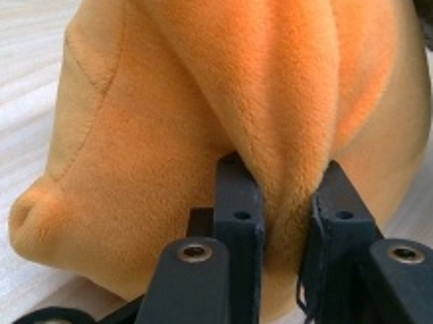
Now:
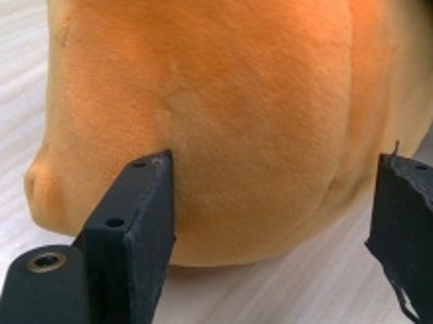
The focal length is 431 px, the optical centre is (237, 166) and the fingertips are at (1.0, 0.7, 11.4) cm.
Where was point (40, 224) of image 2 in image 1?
[20, 252]
